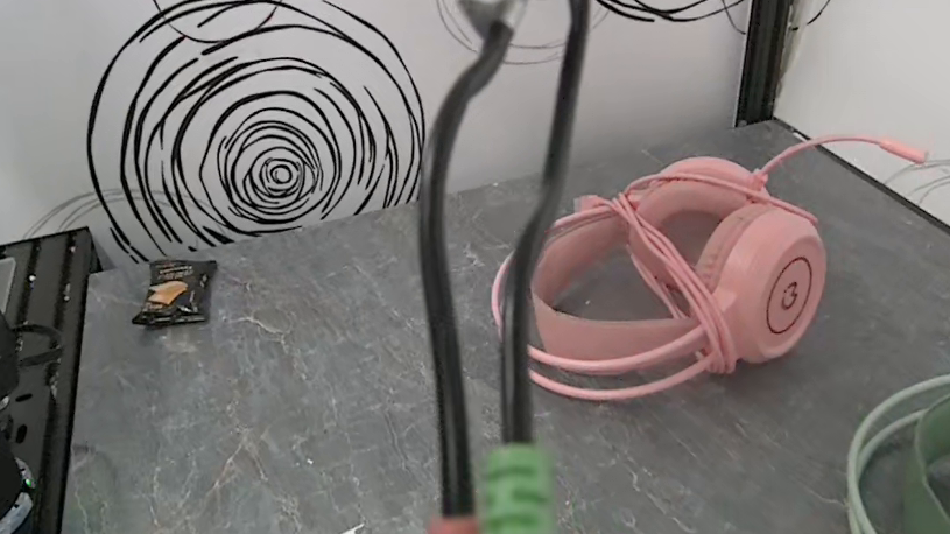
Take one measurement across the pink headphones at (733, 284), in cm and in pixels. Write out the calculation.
Real span ≈ 14.4 cm
Opposite edges: (697, 157), (756, 362)
Apparent span = √((756 - 697)² + (362 - 157)²) = 213 px
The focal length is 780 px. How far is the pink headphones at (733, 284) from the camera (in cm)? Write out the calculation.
Depth = focal length · real span / apparent span = 780 · 14.4 / 213 = 52.7 cm
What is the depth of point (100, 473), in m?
0.498
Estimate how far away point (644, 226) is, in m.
0.577
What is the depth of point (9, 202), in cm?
70.3
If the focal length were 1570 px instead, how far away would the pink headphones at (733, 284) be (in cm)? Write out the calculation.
Depth = focal length · real span / apparent span = 1570 · 14.4 / 213 = 106.1 cm
